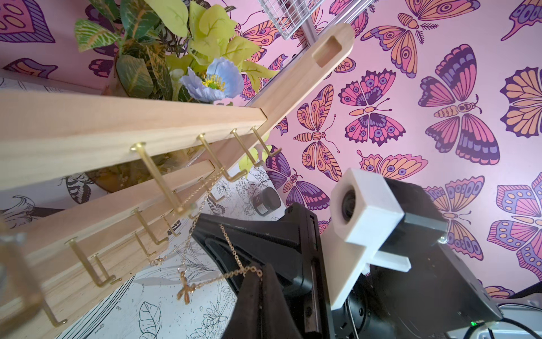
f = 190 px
Per the wrist feed, pointing the jaws at the flower located at column 212, row 79 needs a move up.
From the look of it, the flower located at column 212, row 79 is 8.3 inches from the camera.
In this image, the flower located at column 212, row 79 sits on the gripper's left.
